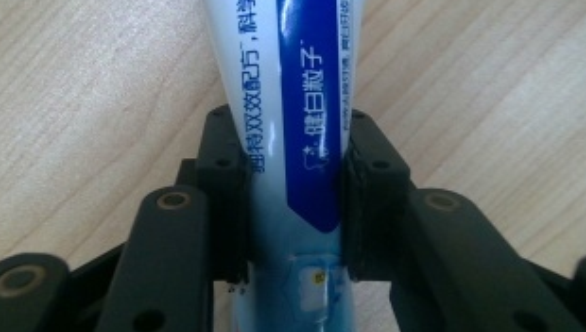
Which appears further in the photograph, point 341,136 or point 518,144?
point 518,144

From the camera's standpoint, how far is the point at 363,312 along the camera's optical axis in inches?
5.40

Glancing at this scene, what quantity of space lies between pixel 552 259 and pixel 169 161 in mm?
125

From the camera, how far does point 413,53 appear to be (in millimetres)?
117

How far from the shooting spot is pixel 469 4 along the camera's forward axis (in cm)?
11.6

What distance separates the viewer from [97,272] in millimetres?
68

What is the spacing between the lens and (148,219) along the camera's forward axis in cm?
6.9

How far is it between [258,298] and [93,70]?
2.89 inches

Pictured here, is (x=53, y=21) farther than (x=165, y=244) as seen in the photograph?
Yes

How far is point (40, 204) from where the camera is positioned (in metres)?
0.113

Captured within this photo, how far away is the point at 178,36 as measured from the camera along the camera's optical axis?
0.107 metres

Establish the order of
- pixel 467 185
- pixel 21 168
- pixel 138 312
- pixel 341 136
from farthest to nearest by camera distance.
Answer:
pixel 467 185, pixel 21 168, pixel 341 136, pixel 138 312

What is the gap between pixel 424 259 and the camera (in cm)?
6.9

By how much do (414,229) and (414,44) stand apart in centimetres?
6.3

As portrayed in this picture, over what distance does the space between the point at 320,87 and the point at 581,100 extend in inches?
3.68

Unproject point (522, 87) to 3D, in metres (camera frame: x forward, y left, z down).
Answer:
(0.124, -0.067, -0.023)

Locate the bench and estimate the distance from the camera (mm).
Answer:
[0, 61], 102 mm

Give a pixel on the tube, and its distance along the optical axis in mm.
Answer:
[297,108], 80 mm

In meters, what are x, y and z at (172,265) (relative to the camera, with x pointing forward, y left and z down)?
(0.060, 0.018, 0.015)
